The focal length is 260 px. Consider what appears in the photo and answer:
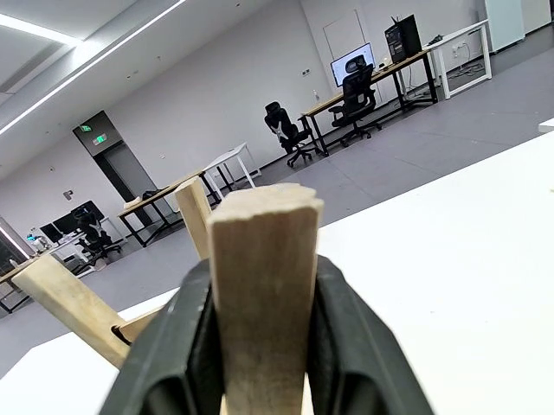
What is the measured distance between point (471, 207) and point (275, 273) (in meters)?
0.376

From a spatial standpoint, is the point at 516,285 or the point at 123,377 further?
the point at 516,285

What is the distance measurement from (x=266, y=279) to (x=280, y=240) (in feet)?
0.034

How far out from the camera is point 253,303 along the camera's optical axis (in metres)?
0.064

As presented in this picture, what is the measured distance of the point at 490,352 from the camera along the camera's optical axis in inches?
7.94

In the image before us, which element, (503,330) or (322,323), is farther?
(503,330)

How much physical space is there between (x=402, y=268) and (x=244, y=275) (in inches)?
11.80

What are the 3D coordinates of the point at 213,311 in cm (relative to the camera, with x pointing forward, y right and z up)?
(6.5, -1.5, -2.1)

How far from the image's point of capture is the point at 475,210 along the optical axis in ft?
1.085

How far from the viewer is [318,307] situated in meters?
0.066

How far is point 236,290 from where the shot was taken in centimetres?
6.3

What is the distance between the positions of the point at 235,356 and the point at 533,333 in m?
0.247

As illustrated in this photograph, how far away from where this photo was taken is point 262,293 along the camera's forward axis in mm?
63

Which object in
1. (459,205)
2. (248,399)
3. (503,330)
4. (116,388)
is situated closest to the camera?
(116,388)

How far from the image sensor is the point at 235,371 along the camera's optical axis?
0.071 m

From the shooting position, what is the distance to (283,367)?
0.071 m

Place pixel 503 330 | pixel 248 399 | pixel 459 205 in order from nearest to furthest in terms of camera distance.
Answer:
pixel 248 399
pixel 503 330
pixel 459 205

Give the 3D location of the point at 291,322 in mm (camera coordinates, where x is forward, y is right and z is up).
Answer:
(66, 5, -24)

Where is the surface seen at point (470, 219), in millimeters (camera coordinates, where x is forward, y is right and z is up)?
(321, 241, 12)

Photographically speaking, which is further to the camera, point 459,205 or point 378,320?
point 459,205

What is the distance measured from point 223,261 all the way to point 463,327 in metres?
0.254

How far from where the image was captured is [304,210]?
5.8 centimetres
